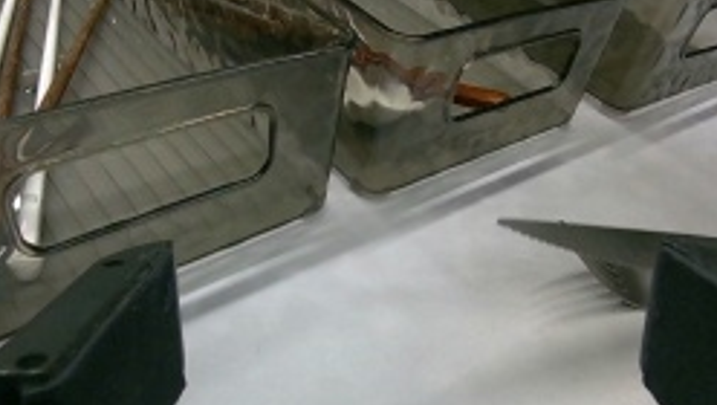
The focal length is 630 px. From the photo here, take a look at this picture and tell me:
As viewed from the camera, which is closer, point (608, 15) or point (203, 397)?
point (203, 397)

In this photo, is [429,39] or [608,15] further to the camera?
[608,15]

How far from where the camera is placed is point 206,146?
280mm

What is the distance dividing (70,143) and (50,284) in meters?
0.05

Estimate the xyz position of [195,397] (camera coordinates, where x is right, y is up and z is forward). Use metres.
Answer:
(-0.049, -0.059, 0.188)

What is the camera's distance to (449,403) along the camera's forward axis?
0.660 feet

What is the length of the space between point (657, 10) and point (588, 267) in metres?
0.16

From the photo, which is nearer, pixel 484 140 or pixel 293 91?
pixel 293 91

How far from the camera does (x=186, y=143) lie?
279mm

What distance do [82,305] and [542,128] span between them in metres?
0.29

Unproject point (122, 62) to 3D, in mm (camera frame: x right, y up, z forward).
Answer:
(-119, 70, 320)

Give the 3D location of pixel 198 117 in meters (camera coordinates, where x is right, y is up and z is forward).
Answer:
(-0.047, 0.025, 0.188)

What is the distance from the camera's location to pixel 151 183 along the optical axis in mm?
256

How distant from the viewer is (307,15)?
0.775 feet

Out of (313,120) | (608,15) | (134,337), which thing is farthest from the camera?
(608,15)

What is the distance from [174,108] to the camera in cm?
18.0

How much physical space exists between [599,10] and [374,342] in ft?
0.61

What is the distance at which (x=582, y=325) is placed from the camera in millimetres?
237

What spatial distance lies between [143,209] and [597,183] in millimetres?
213

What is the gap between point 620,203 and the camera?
0.30 m

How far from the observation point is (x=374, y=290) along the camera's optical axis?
23.3 centimetres

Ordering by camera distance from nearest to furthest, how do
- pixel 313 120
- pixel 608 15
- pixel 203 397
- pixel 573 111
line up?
pixel 203 397 → pixel 313 120 → pixel 608 15 → pixel 573 111
